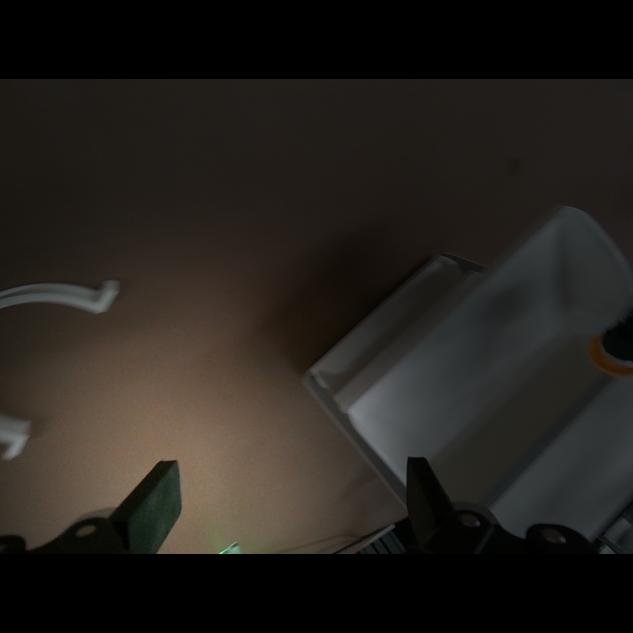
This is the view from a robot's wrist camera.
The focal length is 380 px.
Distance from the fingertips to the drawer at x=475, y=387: 339 millimeters.
